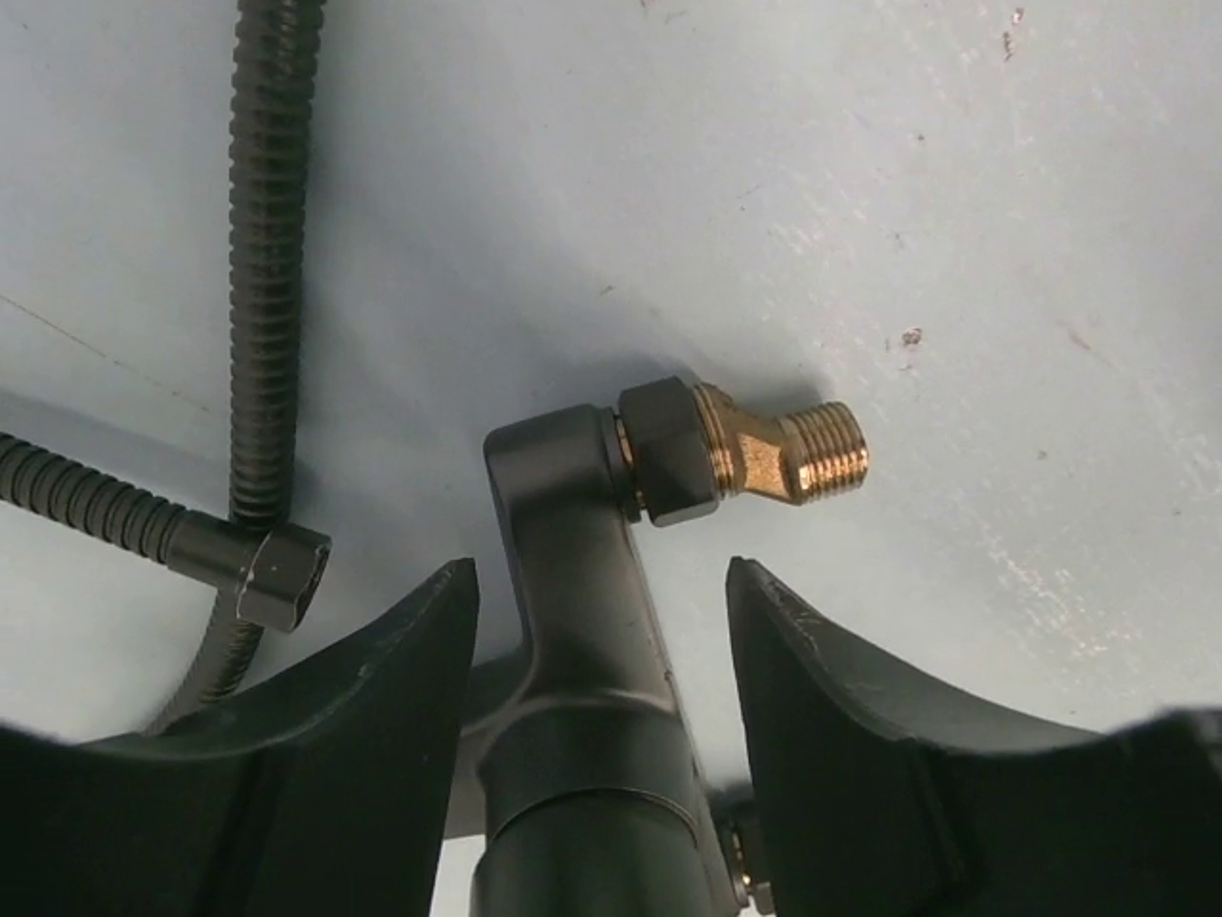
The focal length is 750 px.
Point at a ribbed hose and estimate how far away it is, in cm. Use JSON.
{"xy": [44, 482], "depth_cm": 16.3}
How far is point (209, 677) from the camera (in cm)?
20.1
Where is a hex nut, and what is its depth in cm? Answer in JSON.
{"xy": [659, 415], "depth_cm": 15.3}
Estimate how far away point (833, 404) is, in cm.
16.6
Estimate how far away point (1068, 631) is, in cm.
20.4
